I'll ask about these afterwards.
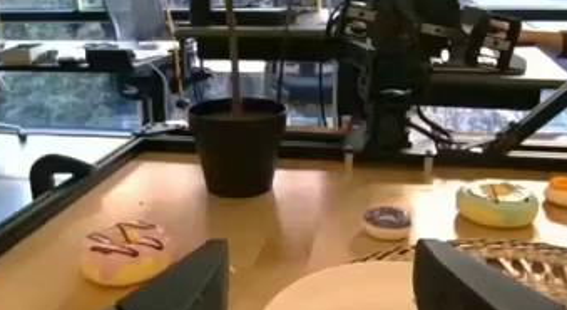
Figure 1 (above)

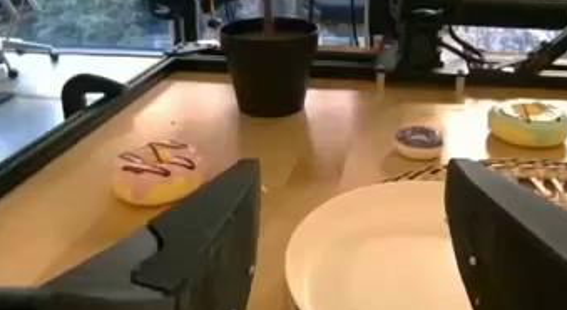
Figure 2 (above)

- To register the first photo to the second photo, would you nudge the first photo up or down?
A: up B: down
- A
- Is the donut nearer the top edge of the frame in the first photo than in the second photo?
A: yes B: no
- B
